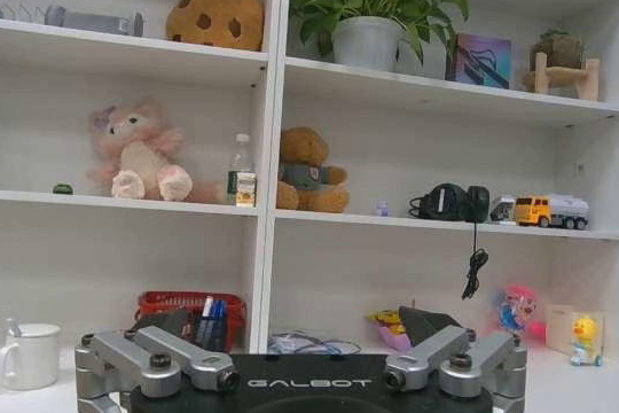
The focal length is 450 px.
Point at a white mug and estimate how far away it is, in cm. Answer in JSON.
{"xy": [29, 357], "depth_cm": 76.6}
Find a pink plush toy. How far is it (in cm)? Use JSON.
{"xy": [141, 155], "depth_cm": 106.5}
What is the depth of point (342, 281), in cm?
129.5
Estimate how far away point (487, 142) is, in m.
1.395
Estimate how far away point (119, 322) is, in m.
1.158
